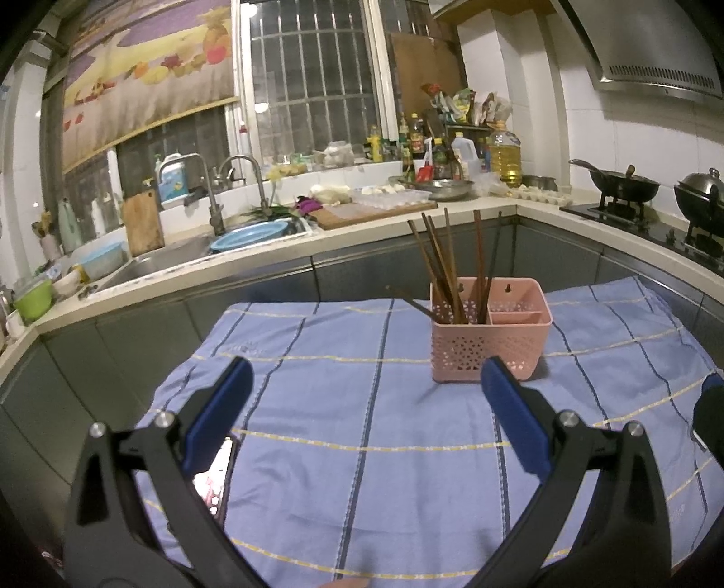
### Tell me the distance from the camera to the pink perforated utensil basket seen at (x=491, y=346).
~32.3 cm.

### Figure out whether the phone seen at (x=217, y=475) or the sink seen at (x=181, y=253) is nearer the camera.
The phone.

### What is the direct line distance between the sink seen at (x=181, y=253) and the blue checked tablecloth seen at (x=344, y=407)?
~84.7 cm.

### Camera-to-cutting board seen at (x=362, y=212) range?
~84.5 cm.

